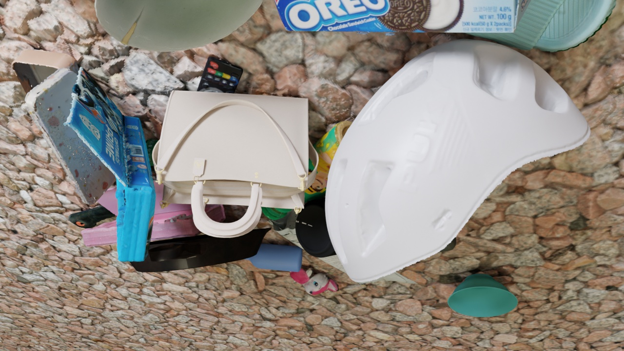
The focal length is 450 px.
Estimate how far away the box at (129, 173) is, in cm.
54.4
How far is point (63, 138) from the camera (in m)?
0.591
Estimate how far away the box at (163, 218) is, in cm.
72.8
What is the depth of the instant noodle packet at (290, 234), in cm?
80.5
